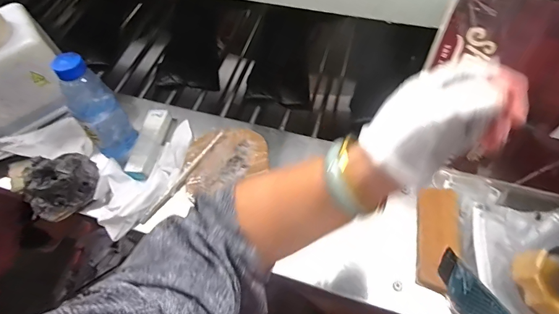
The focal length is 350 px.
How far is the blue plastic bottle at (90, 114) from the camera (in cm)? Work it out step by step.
Endpoints: (56, 56), (129, 154)
Physical size ≈ 19.7 cm
Apparent size = √((129 − 56)² + (154 − 56)²) = 122 px
Depth = focal length × physical size ÷ apparent size = 350 × 19.7 ÷ 122 = 56.5 cm
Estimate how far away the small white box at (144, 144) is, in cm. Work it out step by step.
Endpoints: (164, 109), (133, 178)
Physical size ≈ 13.4 cm
Apparent size = √((164 − 133)² + (178 − 109)²) = 76 px
Depth = focal length × physical size ÷ apparent size = 350 × 13.4 ÷ 76 = 61.7 cm
